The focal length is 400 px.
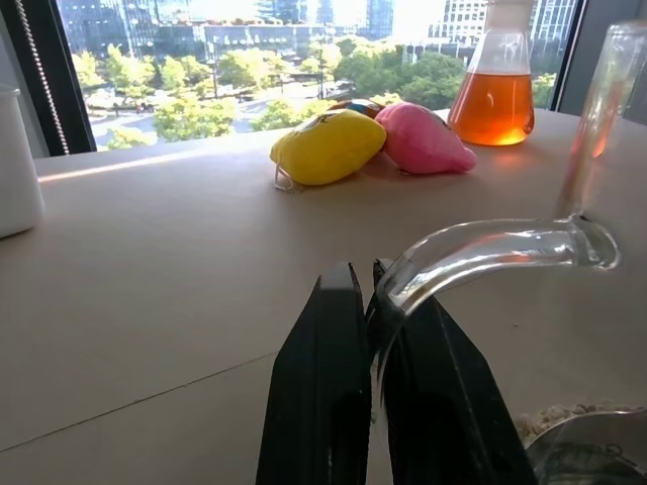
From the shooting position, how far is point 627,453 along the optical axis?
126 mm

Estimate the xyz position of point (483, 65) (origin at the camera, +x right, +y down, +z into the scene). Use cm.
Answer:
(17.5, -19.8, 44.4)

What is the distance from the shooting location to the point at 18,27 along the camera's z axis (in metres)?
0.549

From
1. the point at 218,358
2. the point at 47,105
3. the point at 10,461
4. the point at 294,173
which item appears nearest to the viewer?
the point at 10,461

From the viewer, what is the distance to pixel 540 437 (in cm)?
12.8

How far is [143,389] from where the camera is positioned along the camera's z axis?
0.155 meters

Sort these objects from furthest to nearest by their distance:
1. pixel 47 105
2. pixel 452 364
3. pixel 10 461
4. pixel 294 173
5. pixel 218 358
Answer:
pixel 47 105
pixel 294 173
pixel 218 358
pixel 10 461
pixel 452 364

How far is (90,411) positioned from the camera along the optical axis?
14.5 centimetres

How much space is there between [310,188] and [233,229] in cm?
9.5

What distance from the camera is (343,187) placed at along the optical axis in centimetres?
35.5

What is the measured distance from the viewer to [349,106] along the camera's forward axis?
1.394 feet

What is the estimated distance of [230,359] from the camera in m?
0.171

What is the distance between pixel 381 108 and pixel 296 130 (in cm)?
12.8

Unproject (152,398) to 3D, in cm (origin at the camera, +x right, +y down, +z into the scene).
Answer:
(-6.8, 6.1, 15.2)

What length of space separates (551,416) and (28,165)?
334 millimetres

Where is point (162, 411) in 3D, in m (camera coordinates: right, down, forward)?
(-0.062, 0.064, 0.146)

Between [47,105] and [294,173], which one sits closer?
[294,173]

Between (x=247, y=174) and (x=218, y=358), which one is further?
(x=247, y=174)

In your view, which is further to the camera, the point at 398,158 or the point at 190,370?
the point at 398,158

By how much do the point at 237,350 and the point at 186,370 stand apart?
0.023 m

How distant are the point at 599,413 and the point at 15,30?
0.761 meters

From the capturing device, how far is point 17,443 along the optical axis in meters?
0.134

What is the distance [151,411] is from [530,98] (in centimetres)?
49.6
